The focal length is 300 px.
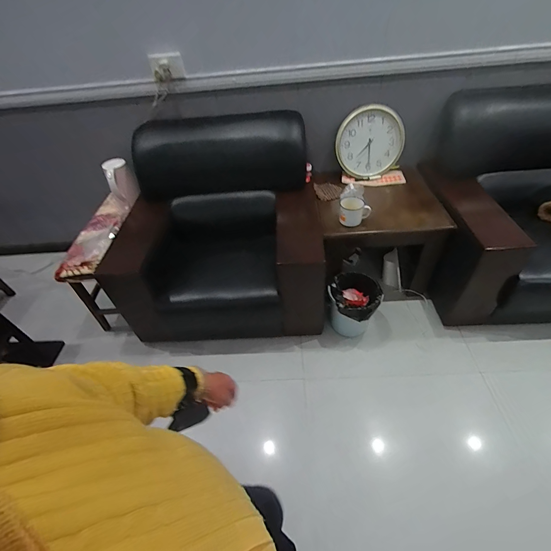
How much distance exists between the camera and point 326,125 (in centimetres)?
156.0

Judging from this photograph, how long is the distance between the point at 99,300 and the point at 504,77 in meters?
2.245

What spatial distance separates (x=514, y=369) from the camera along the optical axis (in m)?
1.436

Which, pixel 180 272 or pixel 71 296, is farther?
pixel 71 296

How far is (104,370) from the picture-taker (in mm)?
355

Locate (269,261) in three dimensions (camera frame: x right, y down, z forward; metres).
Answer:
(-0.037, -0.085, 1.778)

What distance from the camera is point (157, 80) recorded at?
139.9 centimetres

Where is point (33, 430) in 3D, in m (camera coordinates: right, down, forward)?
(-0.144, 0.092, 0.181)

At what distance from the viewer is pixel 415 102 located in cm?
153.8

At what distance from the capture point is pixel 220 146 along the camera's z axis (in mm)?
1526

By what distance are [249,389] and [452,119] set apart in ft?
5.452

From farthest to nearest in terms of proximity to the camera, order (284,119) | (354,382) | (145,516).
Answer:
(284,119), (354,382), (145,516)

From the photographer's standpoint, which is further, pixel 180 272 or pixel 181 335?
pixel 180 272

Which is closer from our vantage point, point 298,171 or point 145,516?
point 145,516

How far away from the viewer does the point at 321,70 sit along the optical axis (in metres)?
1.426

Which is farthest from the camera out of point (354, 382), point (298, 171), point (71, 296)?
point (71, 296)

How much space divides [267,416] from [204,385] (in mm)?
930

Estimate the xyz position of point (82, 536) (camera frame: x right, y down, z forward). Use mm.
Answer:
(-101, 137, 159)

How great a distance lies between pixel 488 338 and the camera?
4.847 feet

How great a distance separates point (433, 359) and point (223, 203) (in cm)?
125.8

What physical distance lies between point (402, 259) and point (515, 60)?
1055 mm

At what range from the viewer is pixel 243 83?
140.9 cm

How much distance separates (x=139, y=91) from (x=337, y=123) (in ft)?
3.178
